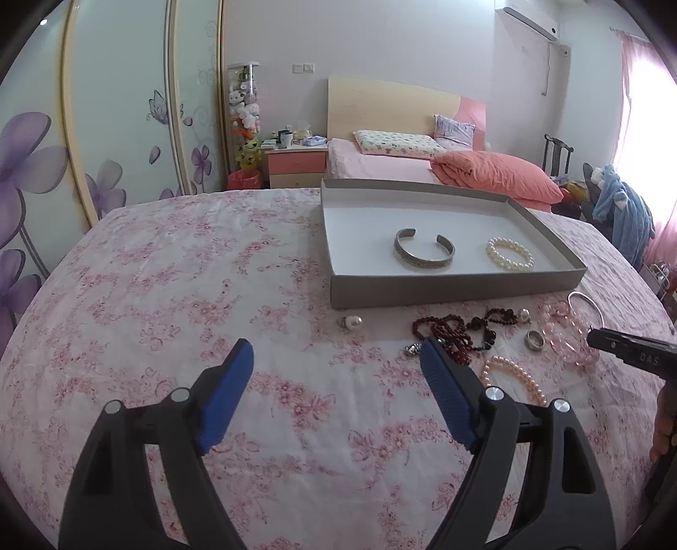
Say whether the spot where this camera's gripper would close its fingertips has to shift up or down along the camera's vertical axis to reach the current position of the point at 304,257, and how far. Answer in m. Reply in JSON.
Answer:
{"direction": "up", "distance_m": 0.053}

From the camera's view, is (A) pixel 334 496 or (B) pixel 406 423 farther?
(B) pixel 406 423

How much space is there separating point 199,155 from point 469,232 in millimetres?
1732

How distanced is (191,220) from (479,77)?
268.0 centimetres

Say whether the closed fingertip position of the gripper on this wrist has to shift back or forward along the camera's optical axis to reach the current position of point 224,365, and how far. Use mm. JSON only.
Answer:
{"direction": "back", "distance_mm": 43}

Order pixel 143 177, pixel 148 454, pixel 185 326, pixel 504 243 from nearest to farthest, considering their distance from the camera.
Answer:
pixel 148 454
pixel 185 326
pixel 504 243
pixel 143 177

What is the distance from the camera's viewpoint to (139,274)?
22.2 cm

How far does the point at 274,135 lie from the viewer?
1.891 metres

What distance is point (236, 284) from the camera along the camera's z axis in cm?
22.1

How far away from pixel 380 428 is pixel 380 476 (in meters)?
0.031

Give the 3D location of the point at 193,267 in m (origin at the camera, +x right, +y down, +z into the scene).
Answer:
(-0.147, -0.009, 0.235)

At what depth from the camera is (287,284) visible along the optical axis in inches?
8.80

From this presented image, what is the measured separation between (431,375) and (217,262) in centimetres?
22.2

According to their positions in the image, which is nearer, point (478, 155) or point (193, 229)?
point (193, 229)

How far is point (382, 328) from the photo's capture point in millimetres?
191

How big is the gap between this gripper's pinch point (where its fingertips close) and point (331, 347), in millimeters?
48

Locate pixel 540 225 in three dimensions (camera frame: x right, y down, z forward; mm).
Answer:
(304, -76, 297)

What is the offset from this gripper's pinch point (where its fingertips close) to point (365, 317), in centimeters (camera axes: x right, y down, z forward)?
(2.2, -0.2, 6.8)

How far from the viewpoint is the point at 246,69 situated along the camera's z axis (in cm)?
139.2

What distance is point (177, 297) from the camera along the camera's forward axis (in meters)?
0.203

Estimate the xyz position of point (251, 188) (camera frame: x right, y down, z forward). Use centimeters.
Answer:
(-63.4, -64.1, 176.9)

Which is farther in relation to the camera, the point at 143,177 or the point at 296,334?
the point at 143,177

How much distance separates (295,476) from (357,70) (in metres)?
2.338

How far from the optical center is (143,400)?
12.5 cm

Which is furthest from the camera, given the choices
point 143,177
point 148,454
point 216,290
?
point 143,177

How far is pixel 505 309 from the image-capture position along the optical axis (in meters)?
0.207

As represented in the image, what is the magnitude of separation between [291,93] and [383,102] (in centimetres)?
74.9
